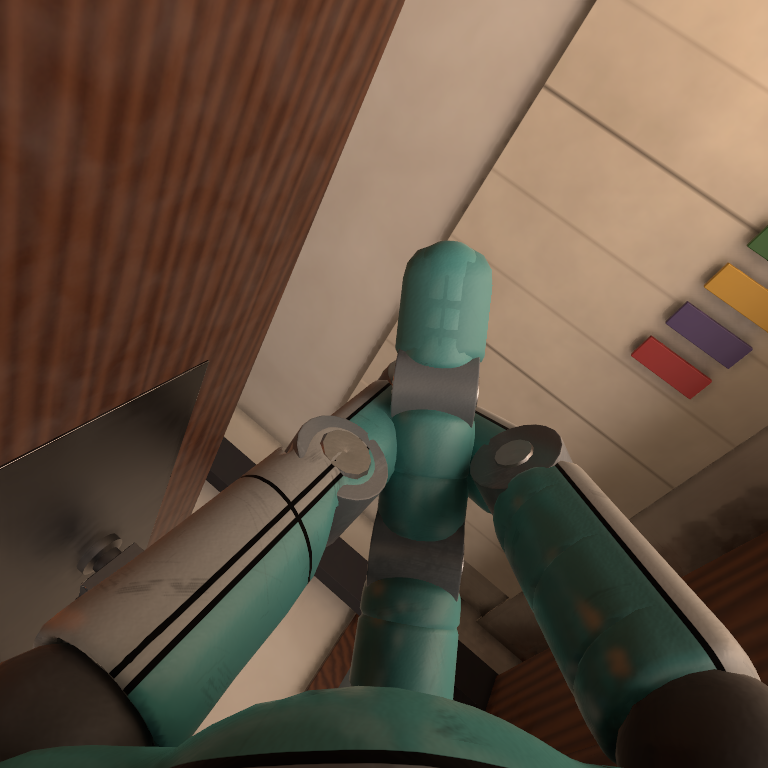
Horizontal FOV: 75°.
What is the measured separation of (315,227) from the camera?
147.3 centimetres

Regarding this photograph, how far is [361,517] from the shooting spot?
6.201 ft

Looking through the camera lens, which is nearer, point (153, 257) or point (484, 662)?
point (153, 257)

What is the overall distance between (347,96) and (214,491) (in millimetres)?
1437

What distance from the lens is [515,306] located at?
1242mm

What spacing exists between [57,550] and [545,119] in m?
1.166

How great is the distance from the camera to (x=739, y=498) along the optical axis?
119.7 centimetres

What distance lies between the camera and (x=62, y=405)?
485mm

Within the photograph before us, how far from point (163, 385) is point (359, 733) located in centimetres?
65.0

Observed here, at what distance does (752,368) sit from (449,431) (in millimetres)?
1240

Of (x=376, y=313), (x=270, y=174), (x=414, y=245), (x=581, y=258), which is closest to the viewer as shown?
(x=270, y=174)

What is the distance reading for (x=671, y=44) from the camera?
35.72 inches

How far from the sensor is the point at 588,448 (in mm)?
1312

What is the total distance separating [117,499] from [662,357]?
1098 millimetres

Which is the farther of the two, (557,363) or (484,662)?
(484,662)

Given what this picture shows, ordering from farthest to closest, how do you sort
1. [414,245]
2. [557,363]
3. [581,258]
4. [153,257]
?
1. [414,245]
2. [557,363]
3. [581,258]
4. [153,257]

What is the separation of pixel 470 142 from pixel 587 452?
0.834 m

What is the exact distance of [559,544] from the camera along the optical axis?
6.8cm

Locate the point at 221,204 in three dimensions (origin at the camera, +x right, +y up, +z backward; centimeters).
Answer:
(-15.7, 17.3, -48.0)

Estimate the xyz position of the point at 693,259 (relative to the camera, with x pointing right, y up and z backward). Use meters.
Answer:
(0.639, 0.257, -1.030)

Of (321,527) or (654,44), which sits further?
(654,44)

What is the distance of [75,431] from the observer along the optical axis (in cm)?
52.7

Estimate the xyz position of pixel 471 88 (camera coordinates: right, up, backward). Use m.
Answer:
(0.199, 0.671, -1.132)
